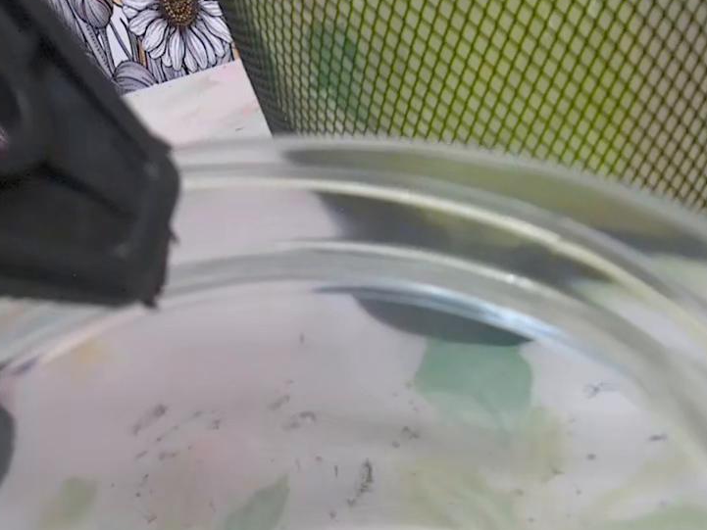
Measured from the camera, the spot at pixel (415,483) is 15.7 cm away.
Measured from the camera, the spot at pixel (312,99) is 17.8 cm away.
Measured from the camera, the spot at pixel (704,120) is 17.3 cm away.
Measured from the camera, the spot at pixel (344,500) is 15.8 cm away.
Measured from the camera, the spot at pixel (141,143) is 9.1 cm away.
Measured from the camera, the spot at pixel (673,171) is 17.8 cm away.
